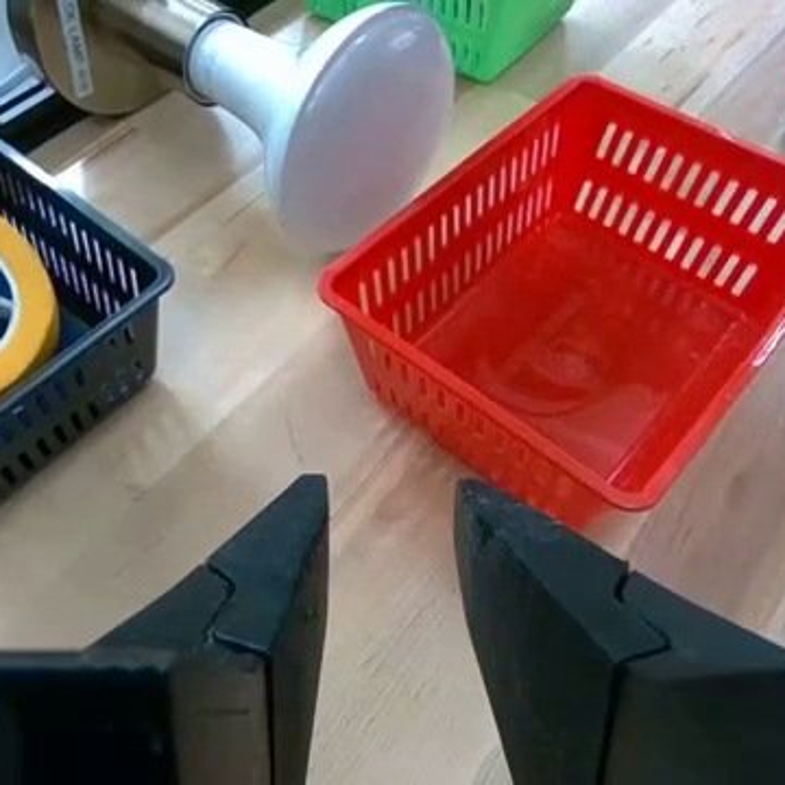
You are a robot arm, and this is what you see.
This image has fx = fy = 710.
fingertip distance (the red basket seen at (607, 328)):
200 millimeters.
end effector lateral offset to the black basket seen at (42, 415):
101 millimeters to the left.
end effector approach offset of the black basket seen at (42, 415):
110 millimeters.
